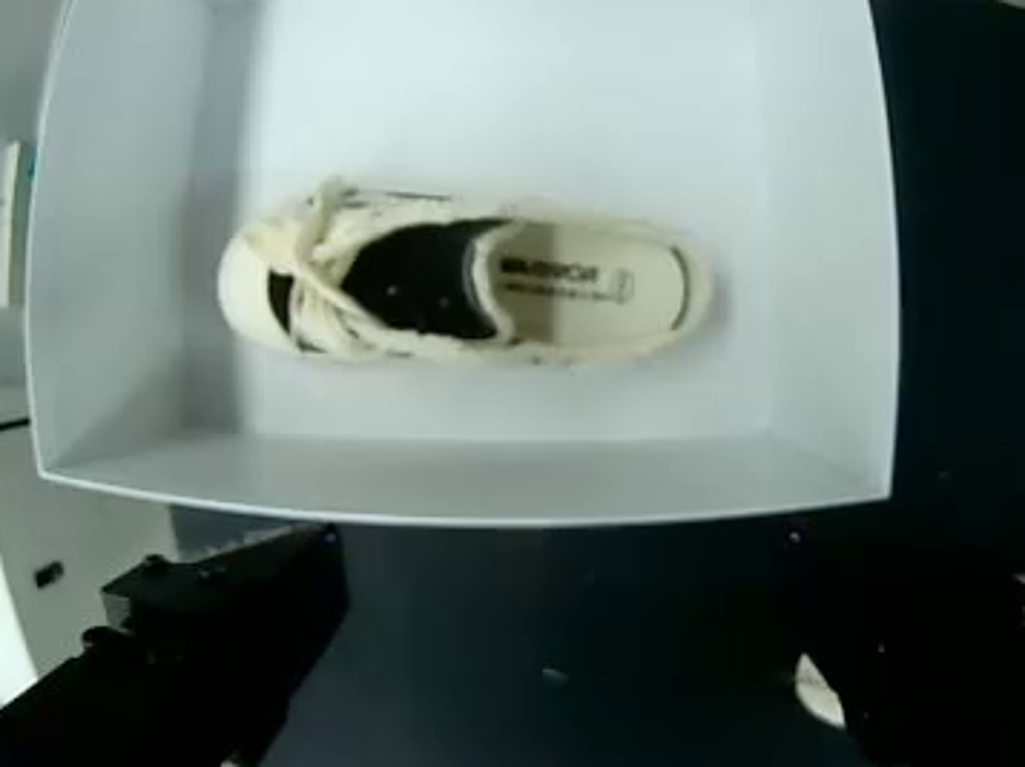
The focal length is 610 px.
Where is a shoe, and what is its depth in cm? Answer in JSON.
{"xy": [354, 277], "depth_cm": 28.0}
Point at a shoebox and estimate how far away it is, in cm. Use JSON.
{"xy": [604, 18], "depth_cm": 34.3}
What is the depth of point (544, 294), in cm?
32.1
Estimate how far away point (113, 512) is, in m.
1.056
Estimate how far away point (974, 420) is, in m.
0.350
